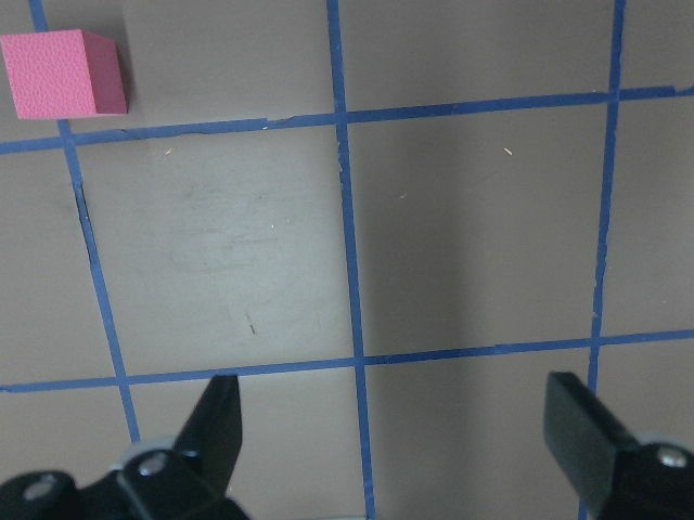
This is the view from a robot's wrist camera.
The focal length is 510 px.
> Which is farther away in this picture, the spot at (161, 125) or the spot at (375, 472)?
spot at (375, 472)
